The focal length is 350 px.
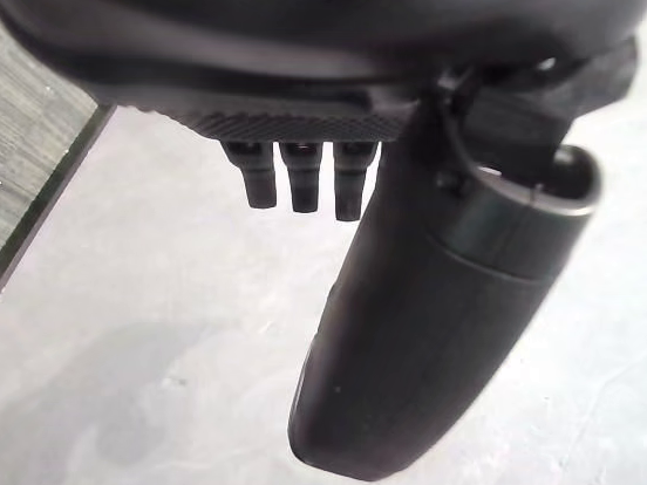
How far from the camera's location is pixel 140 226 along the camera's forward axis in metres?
0.59

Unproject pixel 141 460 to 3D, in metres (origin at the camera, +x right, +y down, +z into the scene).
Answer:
(-0.193, 0.232, 0.392)

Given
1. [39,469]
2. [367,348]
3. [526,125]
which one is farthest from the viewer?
[39,469]

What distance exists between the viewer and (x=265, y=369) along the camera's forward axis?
1.288 ft

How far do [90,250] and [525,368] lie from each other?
63.8cm

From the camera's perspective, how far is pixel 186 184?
0.61 meters

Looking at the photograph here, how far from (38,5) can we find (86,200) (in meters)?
0.75

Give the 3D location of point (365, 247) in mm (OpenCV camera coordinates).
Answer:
(9, 1, 72)

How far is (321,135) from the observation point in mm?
87

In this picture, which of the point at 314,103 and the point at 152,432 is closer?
the point at 314,103

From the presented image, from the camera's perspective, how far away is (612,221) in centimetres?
34.4

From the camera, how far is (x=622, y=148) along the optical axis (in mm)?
380

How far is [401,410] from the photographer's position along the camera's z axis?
7.6cm

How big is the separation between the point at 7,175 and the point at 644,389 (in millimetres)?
930

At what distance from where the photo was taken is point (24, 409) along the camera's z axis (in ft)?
1.58

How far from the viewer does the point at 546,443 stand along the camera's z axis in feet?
0.91

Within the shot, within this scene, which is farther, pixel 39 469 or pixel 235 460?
pixel 39 469

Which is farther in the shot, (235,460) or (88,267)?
(88,267)

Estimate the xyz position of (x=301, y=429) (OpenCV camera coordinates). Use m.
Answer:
(-0.006, 0.050, 0.096)

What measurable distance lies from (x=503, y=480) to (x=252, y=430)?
231 millimetres

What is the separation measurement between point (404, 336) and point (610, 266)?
36.5 cm

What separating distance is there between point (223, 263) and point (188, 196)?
165mm

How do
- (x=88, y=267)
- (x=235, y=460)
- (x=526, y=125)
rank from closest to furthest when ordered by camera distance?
(x=526, y=125) → (x=235, y=460) → (x=88, y=267)
